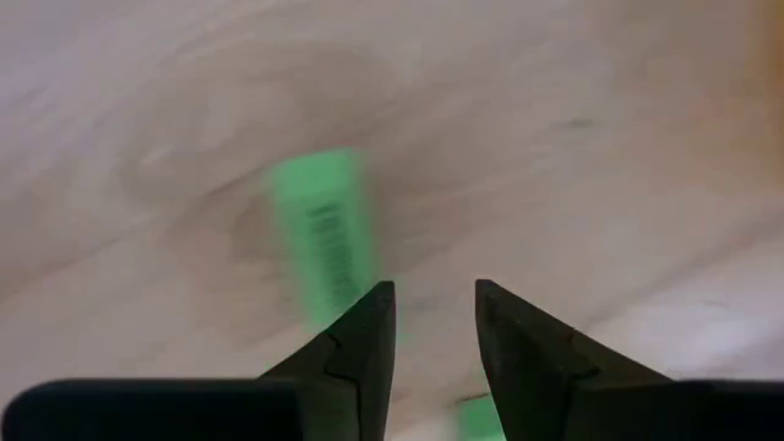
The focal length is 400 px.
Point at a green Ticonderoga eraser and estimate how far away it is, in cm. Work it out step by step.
Position in the image: (322, 216)
Edges: (288, 246), (370, 232)
Apparent size = sqrt((370 - 288)^2 + (246 - 232)^2) = 83 px
Real size: about 2.5 cm
Depth = focal length * real size / apparent size = 400 * 2.5 / 83 = 12.0 cm
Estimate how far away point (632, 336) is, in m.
0.153
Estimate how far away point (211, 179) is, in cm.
11.2
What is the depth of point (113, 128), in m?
0.104
